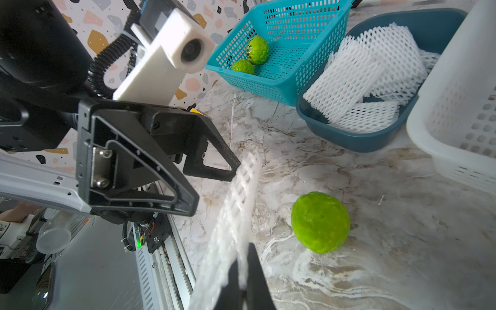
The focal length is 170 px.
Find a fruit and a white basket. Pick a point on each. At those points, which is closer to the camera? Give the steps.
Fruit: pixel (319, 214), depth ≈ 21.4 cm
White basket: pixel (438, 116), depth ≈ 19.4 cm
Compare the depths: 19.4 < 21.4
Closer: white basket
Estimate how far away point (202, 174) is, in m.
0.191
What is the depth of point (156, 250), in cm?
41.4
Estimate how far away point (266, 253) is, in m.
0.288
